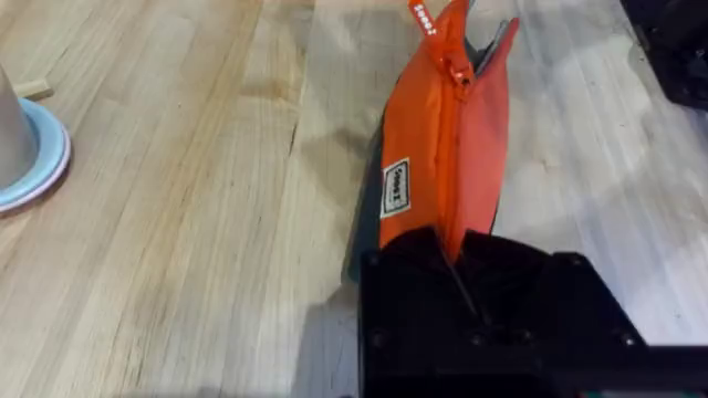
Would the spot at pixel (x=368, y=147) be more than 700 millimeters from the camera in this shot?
no
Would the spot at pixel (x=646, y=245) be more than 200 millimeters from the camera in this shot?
yes
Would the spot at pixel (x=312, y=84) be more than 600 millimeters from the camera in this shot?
no
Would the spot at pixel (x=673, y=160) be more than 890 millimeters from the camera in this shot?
no
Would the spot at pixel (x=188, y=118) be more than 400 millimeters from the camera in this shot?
no
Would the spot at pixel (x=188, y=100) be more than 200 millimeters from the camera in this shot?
yes
